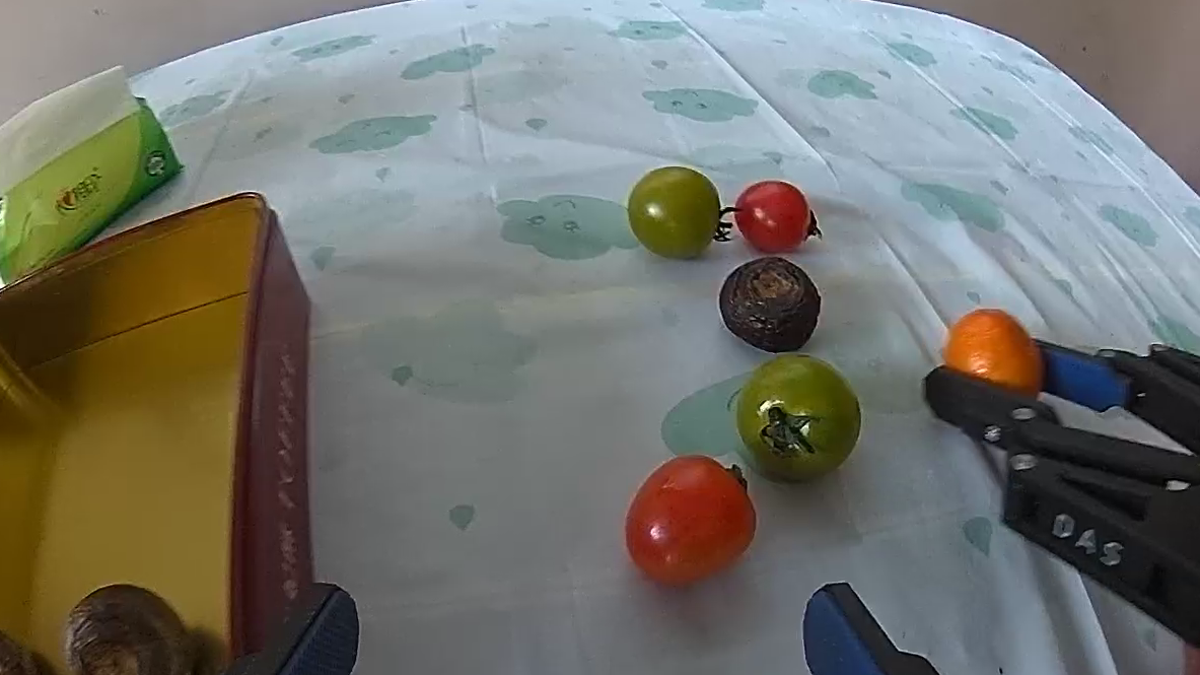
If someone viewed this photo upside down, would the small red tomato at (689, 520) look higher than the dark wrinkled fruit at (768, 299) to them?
yes
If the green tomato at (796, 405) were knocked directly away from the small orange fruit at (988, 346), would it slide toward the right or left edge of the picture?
left
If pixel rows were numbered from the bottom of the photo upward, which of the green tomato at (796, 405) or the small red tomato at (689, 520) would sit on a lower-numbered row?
the small red tomato
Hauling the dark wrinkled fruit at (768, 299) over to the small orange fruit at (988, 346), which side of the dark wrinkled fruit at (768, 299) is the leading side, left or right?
right
